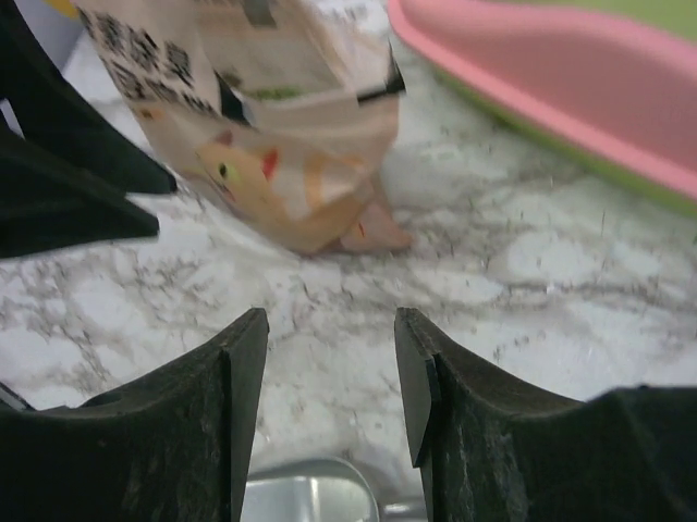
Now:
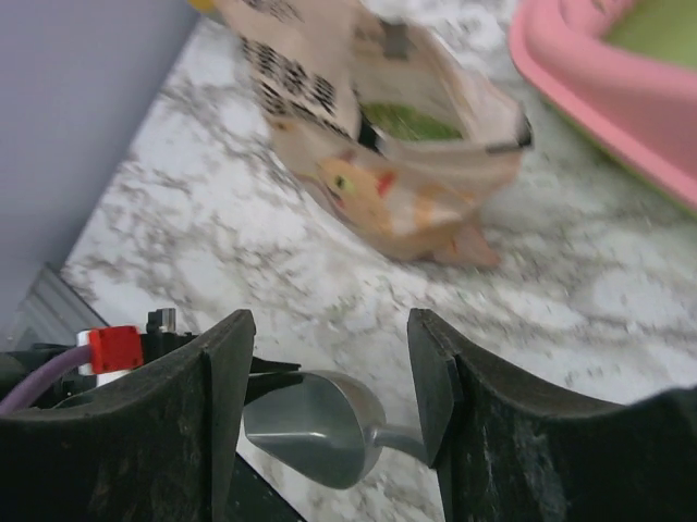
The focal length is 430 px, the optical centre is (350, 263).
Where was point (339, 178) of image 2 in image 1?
[221, 167]
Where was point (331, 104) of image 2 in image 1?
[189, 76]
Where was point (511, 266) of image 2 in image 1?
[424, 245]
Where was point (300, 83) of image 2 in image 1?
[150, 55]
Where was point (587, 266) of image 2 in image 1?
[499, 234]
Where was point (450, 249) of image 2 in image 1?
[358, 234]
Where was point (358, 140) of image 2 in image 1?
[222, 112]
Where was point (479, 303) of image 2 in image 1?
[397, 289]
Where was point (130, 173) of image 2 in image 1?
hidden
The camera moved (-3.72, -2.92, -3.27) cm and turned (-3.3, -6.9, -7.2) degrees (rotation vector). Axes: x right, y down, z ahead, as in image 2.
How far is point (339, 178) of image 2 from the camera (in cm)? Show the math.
Match in image 1: (221, 167)
Lens distortion: small
Corrected for the turn = (221, 167) rotated by (3.3, 6.9, 7.2) degrees = (288, 131)
Disparity in x = 288 - 339 = -51 px
Pixels from centre = 288 - 350 = -62 px
Depth = (focal length * move right - pixels from centre * move ahead) / disparity = (430 * (-3.72) - (-62) * (-3.27)) / (-51) = (-1599.6 - 202.74) / (-51) = -1802.34 / (-51) = 35.3 cm
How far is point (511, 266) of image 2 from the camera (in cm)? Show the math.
Match in image 1: (424, 245)
Lens distortion: small
Corrected for the turn = (424, 245) rotated by (3.3, 6.9, 7.2) degrees = (482, 232)
Disparity in y = 232 - 266 = -34 px
Pixels from centre = 232 - 263 = -31 px
Depth = (focal length * move down - pixels from centre * move ahead) / disparity = (430 * (-2.92) - (-31) * (-3.27)) / (-34) = (-1255.6 - 101.37) / (-34) = -1356.97 / (-34) = 39.9 cm
